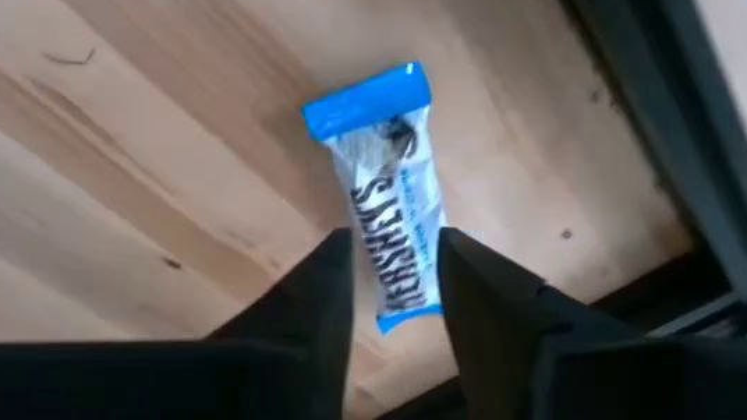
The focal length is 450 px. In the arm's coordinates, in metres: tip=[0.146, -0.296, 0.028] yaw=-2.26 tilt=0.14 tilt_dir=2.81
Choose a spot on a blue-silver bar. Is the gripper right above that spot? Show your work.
Blue-silver bar: pixel (383, 203)
Where the gripper would land: (390, 200)
Gap right in the picture ≈ -0.002 m
Gap up in the picture ≈ -0.001 m
Picture right, in the arm's axes = (cos(yaw), sin(yaw)) = (cos(-2.26), sin(-2.26)) = (-0.636, -0.772)
Picture up, in the arm's axes = (-sin(yaw), cos(yaw)) = (0.772, -0.636)
Move = gap right × picture right + gap up × picture up = -0.002 × (-0.636, -0.772) + (-0.001) × (0.772, -0.636) = (0.001, 0.002) m
Target = tip + move = (0.146, -0.296) + (0.001, 0.002) = (0.147, -0.294) m
Length of the move = √(0.001² + 0.002²) = 0.002 m
Lined up (within 0.02 m)? 0.002 < 0.02, so yes
